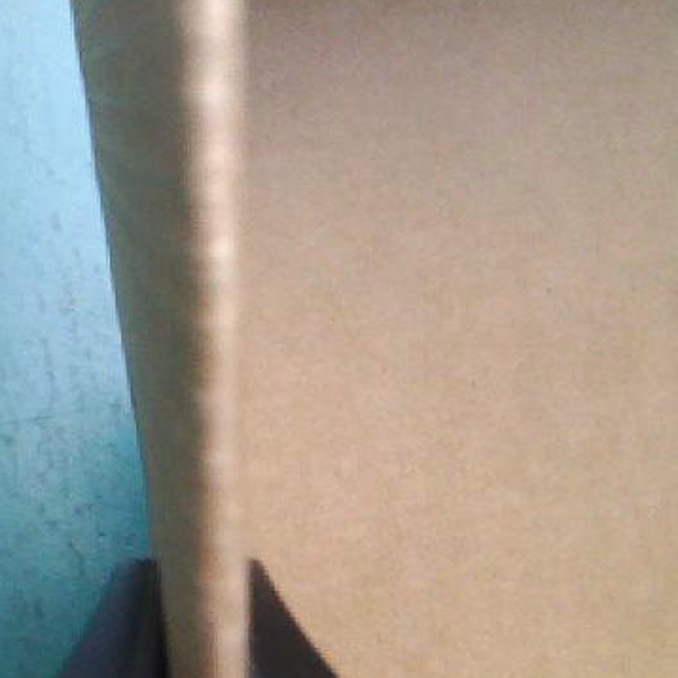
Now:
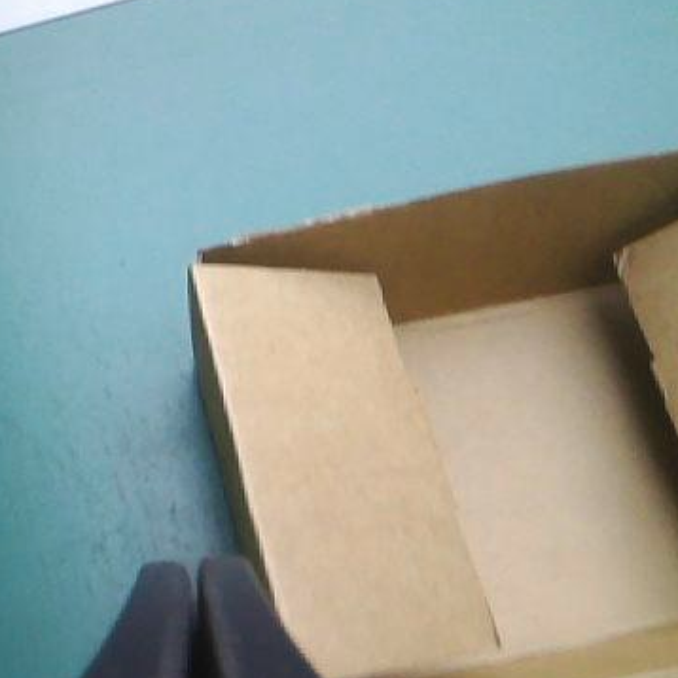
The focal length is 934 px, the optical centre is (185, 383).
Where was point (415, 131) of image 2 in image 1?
out of view
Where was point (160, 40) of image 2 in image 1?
out of view
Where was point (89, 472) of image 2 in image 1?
[11, 331]
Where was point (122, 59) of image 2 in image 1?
out of view
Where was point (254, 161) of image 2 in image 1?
out of view
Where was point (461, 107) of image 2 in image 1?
out of view
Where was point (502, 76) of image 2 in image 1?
out of view
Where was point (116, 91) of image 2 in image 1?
out of view
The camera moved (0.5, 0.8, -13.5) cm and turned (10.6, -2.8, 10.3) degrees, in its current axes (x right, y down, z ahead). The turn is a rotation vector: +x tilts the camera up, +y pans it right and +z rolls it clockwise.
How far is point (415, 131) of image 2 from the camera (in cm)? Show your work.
Same point in image 1: out of view, so can't triangulate
Estimated depth: about 54.5 cm
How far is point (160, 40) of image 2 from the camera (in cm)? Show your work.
Same point in image 1: out of view, so can't triangulate
Estimated depth: about 57.4 cm
